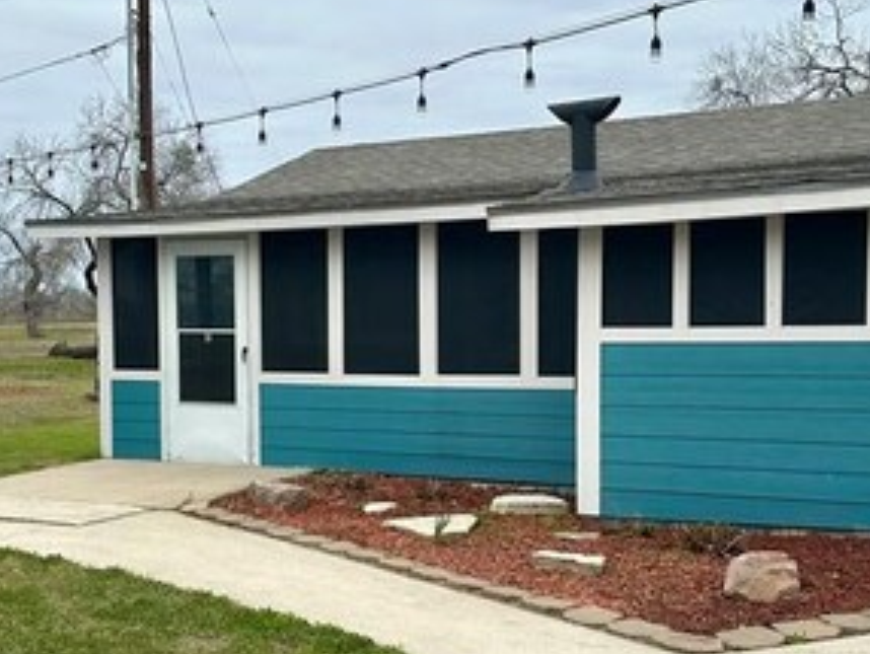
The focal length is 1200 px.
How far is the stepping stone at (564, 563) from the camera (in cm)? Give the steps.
Opposite edges: (531, 556), (606, 564)
Actual span ~ 38.2 cm
Span in pixels = sqrt((606 - 531)**2 + (564 - 556)**2) = 75 px
Distance = focal length * actual span / span in pixels = 1200 * 38.2 / 75 = 611.2 cm
